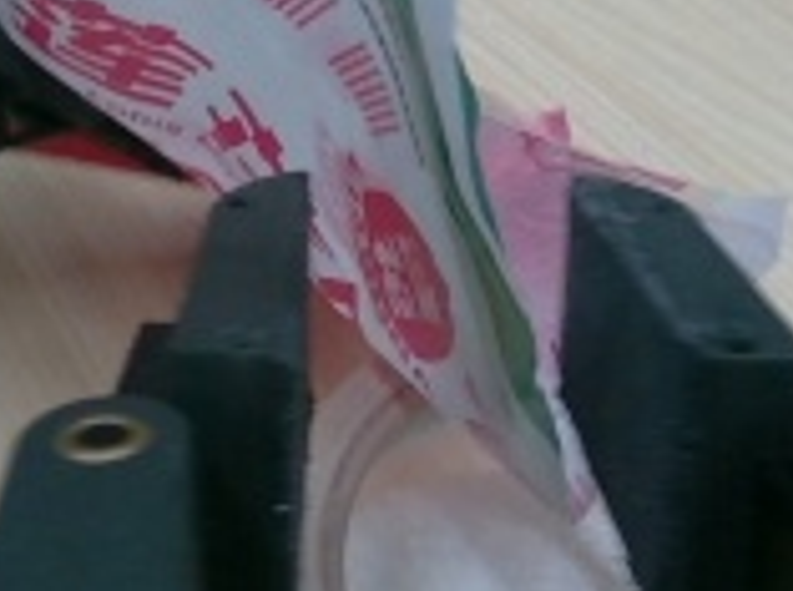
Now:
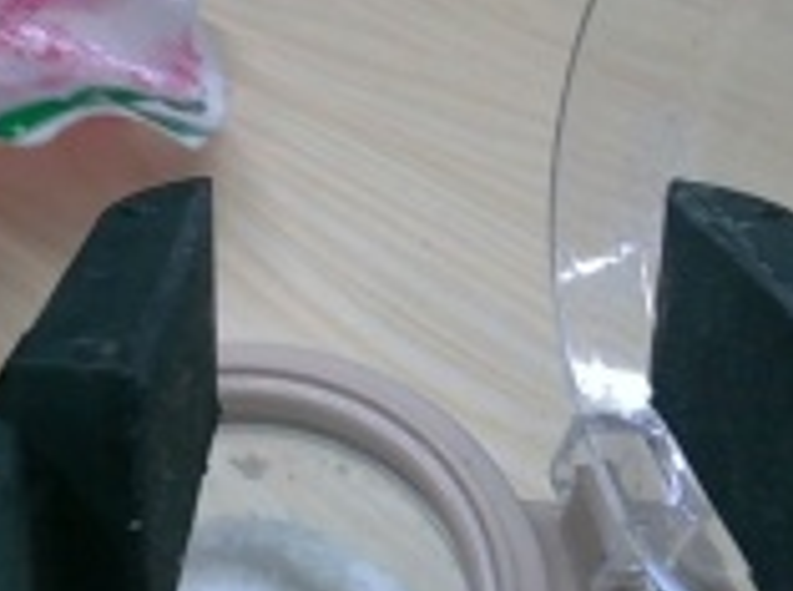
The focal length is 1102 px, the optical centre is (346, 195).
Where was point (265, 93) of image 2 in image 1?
[511, 20]
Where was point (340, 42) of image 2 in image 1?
out of view
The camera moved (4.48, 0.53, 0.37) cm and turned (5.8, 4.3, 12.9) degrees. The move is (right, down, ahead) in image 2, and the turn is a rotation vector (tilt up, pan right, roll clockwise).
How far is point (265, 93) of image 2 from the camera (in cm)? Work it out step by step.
Same point in image 1: (511, 20)
Lens distortion: small
With the camera's turn undone = (511, 20) rotated by (-5.8, -4.3, -12.9) degrees = (396, 110)
Disparity in x = 396 - 265 = 131 px
Pixels from centre = 396 - 346 = 50 px
Depth = (focal length × move right - pixels from centre × move ahead) / disparity = (1102 × 4.48 - 50 × 0.37) / 131 = (4936.96 - 18.5) / 131 = 4918.46 / 131 = 37.5 cm
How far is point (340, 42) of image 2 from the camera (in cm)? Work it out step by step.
Same point in image 1: out of view, so can't triangulate
Depth ≈ 39.8 cm
